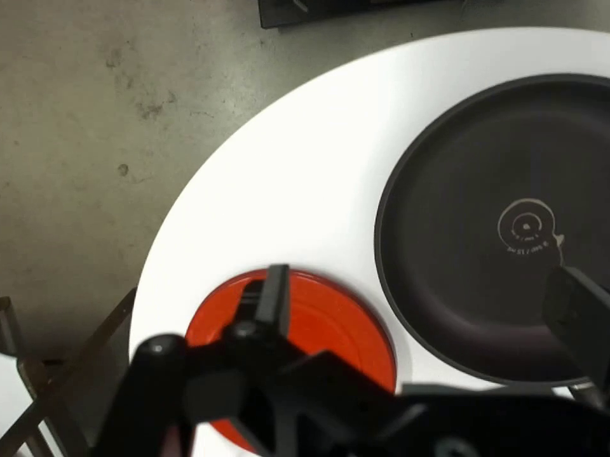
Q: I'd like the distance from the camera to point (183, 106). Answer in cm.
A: About 134.5 centimetres from the camera.
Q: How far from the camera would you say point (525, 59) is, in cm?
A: About 44.3 centimetres from the camera.
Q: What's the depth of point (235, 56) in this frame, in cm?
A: 127.1 centimetres from the camera.
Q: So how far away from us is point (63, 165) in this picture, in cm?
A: About 148.2 centimetres from the camera.
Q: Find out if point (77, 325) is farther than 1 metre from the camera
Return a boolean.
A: true
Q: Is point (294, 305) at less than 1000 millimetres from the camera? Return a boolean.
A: true
